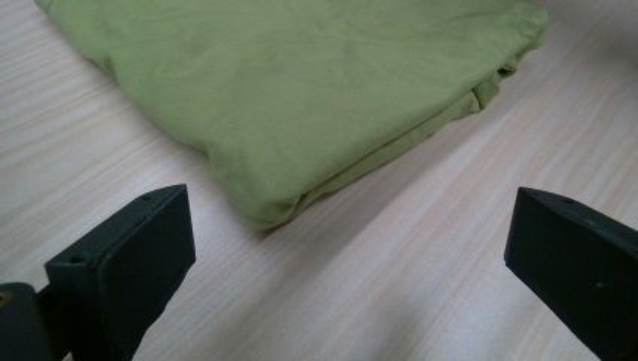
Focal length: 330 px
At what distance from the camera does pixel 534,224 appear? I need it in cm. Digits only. 7.9
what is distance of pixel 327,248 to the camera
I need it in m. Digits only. 0.136
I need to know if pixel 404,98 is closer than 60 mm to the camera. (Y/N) N.
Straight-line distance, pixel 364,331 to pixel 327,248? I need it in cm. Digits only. 3.4
